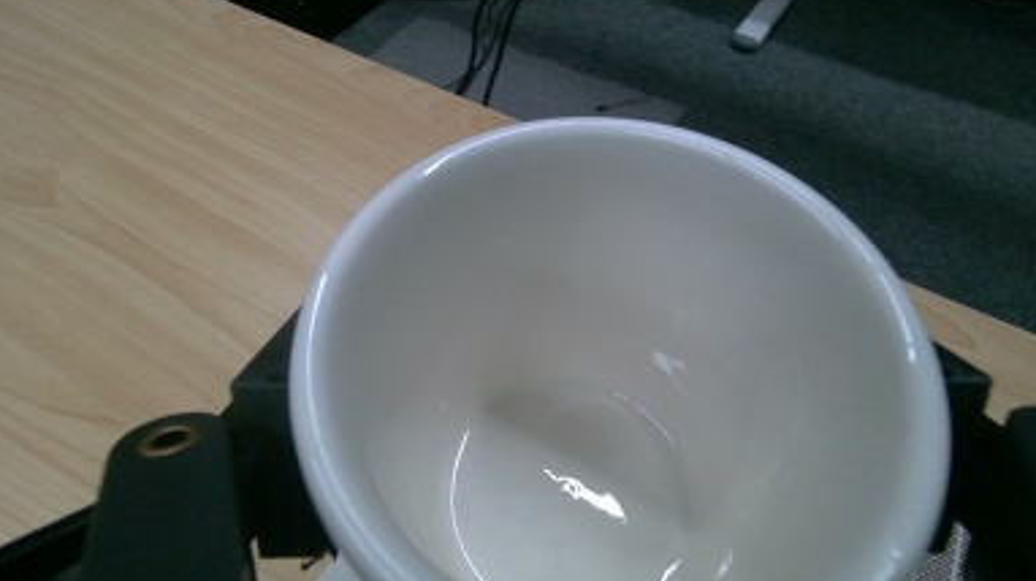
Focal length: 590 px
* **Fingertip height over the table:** 14.3 centimetres.
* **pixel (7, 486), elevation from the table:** 0.0 centimetres.
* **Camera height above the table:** 24.1 centimetres.
